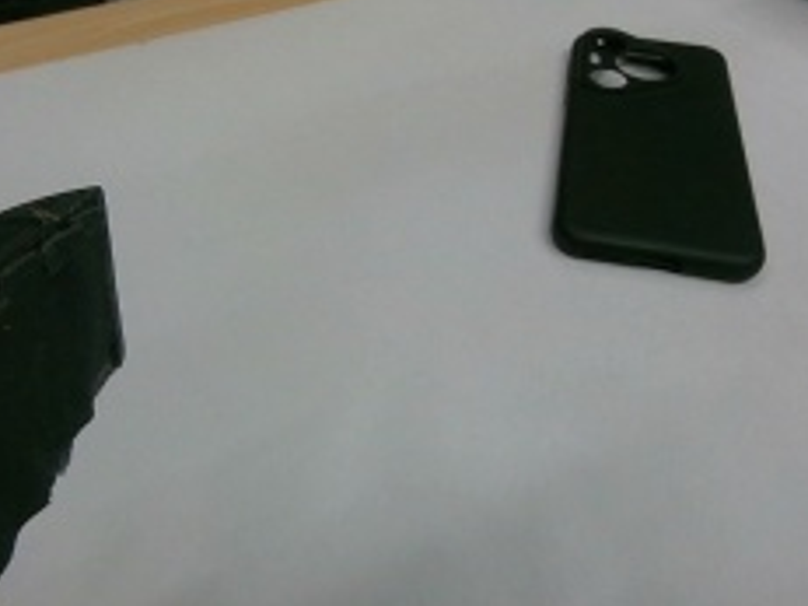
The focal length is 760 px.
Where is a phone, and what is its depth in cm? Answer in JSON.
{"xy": [652, 201], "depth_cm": 29.5}
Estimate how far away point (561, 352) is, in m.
0.25
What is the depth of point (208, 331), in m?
0.25
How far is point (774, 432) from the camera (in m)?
0.23
